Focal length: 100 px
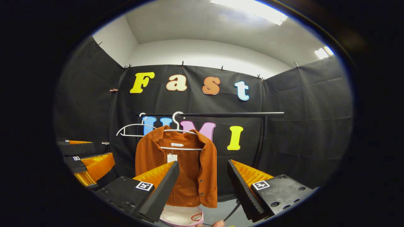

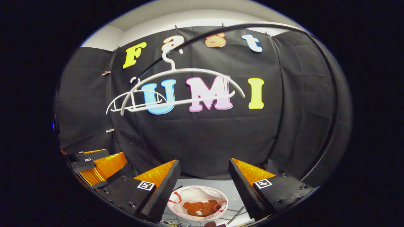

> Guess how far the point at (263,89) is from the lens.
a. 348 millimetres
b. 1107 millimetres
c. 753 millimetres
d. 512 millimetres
c
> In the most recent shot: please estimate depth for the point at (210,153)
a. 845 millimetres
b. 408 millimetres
a
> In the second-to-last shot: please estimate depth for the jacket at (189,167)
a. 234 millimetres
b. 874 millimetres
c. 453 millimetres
c
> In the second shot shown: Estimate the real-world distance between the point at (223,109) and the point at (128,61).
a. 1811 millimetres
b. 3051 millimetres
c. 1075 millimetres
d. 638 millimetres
c
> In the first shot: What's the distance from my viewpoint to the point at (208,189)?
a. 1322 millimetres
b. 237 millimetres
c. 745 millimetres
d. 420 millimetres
d
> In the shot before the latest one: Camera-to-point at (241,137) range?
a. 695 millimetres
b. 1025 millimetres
b
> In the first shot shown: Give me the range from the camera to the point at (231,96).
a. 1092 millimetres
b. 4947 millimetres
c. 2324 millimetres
a
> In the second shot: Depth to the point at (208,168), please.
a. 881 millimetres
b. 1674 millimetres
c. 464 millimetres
a
